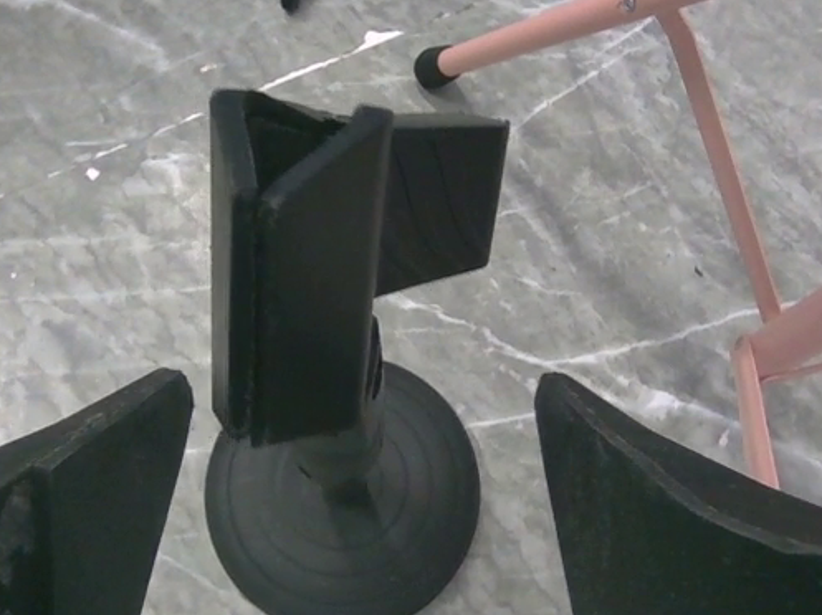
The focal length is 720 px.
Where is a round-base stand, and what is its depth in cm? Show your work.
Pixel: (339, 559)
Edge pixels: (225, 566), (474, 457)
Apparent span = √((474 - 225)² + (566 - 457)²) = 272 px
Actual span ≈ 10.6 cm
Depth = focal length · actual span / apparent span = 720 · 10.6 / 272 = 28.1 cm
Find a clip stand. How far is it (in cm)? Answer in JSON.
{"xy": [291, 386], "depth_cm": 7.4}
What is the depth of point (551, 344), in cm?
32.2
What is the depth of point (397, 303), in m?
0.327
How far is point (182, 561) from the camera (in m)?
0.282
